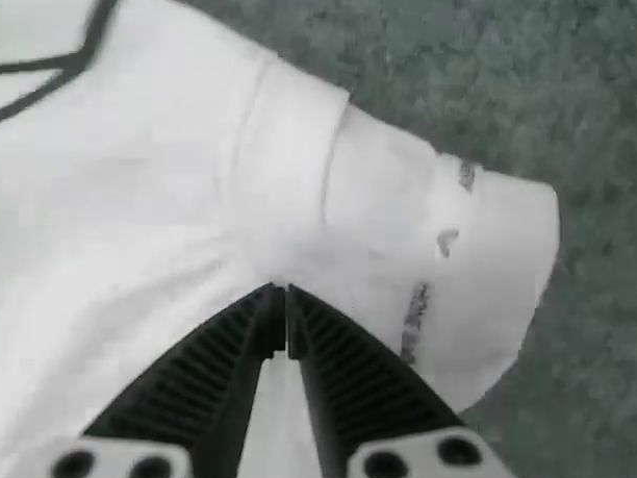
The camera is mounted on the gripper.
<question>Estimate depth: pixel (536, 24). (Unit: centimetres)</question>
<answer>I'd say 12.6 centimetres.</answer>
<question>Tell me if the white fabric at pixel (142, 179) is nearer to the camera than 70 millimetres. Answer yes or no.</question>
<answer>No</answer>
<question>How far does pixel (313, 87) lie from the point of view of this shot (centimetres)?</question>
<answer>12.3 centimetres.</answer>
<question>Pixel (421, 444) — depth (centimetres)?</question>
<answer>About 7.7 centimetres from the camera.</answer>
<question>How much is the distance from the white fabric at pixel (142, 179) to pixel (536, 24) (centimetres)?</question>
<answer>approx 11.2 centimetres</answer>
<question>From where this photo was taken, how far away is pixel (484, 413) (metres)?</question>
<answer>The depth is 0.158 metres.</answer>
